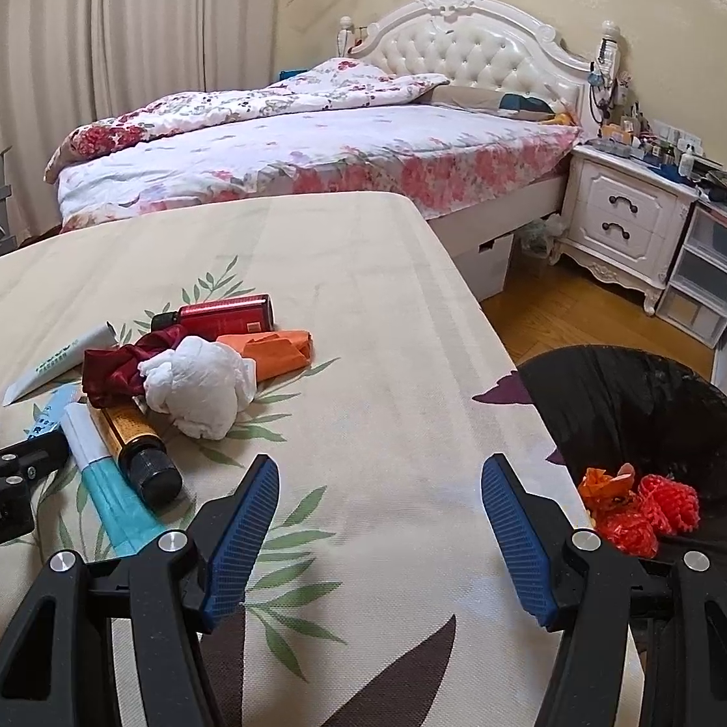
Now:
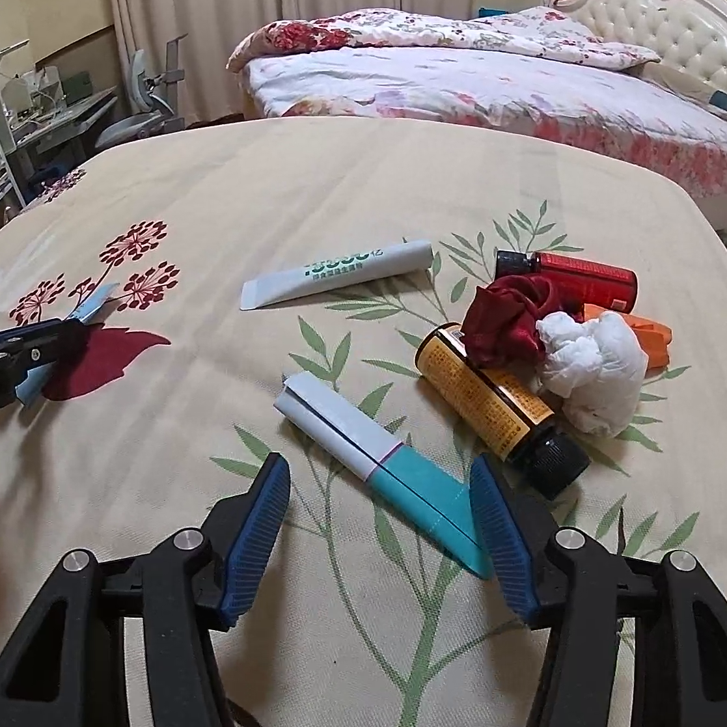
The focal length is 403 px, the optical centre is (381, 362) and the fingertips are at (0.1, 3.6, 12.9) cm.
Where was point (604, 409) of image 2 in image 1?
[190, 414]
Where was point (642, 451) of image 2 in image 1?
[265, 444]
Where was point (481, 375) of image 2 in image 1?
[104, 413]
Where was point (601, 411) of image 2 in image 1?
[189, 416]
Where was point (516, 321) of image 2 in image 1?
[119, 367]
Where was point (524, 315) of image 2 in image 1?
[130, 361]
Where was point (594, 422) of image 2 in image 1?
[193, 427]
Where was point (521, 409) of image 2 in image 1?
[119, 433]
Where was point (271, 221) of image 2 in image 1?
[30, 336]
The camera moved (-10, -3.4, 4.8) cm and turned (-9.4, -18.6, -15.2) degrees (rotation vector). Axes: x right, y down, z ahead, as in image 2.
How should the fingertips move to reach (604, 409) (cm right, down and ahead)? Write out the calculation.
Same point in image 1: (190, 414)
Lens distortion: too large to triangulate
Depth ≈ 11.9 cm
Right of the camera ≈ 7.5 cm
Down from the camera ≈ 1.6 cm
From the fingertips = (right, down, depth) − fingertips = (7.5, 1.6, 11.9) − (0.1, 3.6, 12.9) = (7.4, -2.0, -1.0) cm
Would closing now pinch that exact spot? no
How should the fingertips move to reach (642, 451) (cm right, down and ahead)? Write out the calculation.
Same point in image 1: (265, 444)
Lens distortion: too large to triangulate
Depth ≈ 13.0 cm
Right of the camera ≈ 10.2 cm
Down from the camera ≈ 3.5 cm
From the fingertips = (right, down, depth) − fingertips = (10.2, 3.5, 13.0) − (0.1, 3.6, 12.9) = (10.1, -0.1, 0.1) cm
Would closing now pinch that exact spot? no
